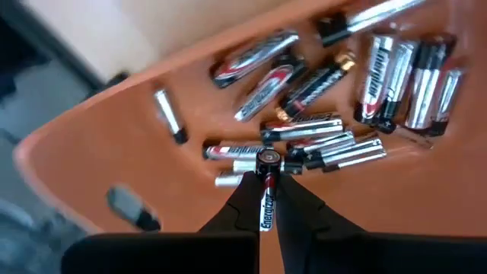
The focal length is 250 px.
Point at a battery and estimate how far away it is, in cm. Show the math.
Location: (230, 69)
Opposite edges: (213, 79), (297, 33)
Span in pixels = sqrt((297 - 213)**2 + (79 - 33)**2) = 96 px
Real span ~ 4.9 cm
Distance from the camera = focal length * real span / span in pixels = 250 * 4.9 / 96 = 12.8 cm
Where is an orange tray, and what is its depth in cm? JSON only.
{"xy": [413, 192], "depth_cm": 14.2}
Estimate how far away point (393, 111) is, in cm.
13.6
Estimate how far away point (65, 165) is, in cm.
10.1
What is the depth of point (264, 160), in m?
0.10
